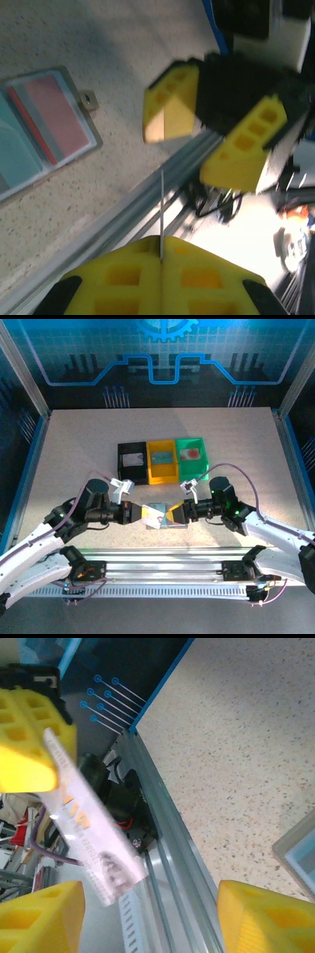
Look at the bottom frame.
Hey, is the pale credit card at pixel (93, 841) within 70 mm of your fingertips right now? Yep.
